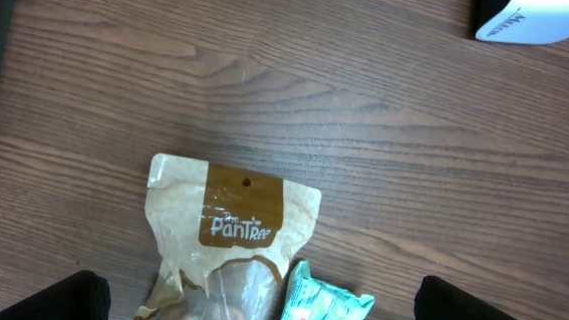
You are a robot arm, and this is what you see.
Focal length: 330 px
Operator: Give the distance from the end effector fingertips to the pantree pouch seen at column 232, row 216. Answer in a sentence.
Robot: The pantree pouch seen at column 232, row 216 lies roughly 6 inches from the fingertips.
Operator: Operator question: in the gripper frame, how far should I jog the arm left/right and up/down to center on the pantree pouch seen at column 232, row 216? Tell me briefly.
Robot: Go 1 inch left and 3 inches down.
